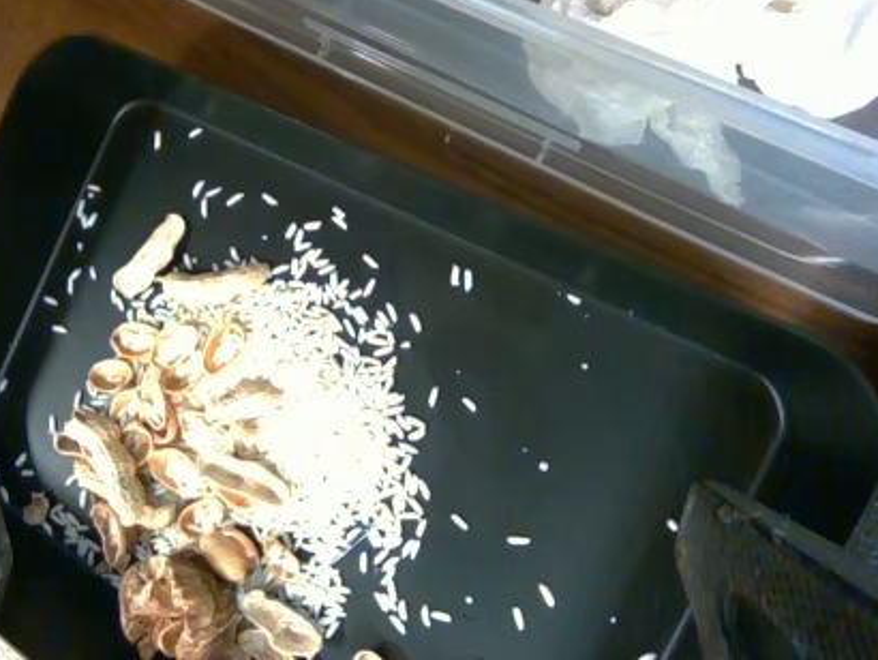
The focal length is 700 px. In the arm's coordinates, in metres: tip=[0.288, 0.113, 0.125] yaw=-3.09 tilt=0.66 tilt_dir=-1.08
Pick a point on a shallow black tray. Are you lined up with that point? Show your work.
Shallow black tray: pixel (712, 395)
Where the gripper would land, going straight down: (476, 437)
Offset right in the picture ≈ 0.067 m
Offset up in the picture ≈ 0.014 m
Picture right, in the arm's axes = (cos(yaw), sin(yaw)) = (cos(-3.09), sin(-3.09)) = (-0.999, -0.052)
Picture up, in the arm's axes = (-sin(yaw), cos(yaw)) = (0.052, -0.999)
Move = offset right · picture right + offset up · picture up = 0.067 · (-0.999, -0.052) + 0.014 · (0.052, -0.999) = (-0.066, -0.017) m
New position = tip + move = (0.288, 0.113) + (-0.066, -0.017) = (0.222, 0.096) m
Length of the move = √((-0.066)² + (-0.017)²) = 0.068 m
Lined up (within 0.02 m)? 0.068 ≥ 0.02, so no
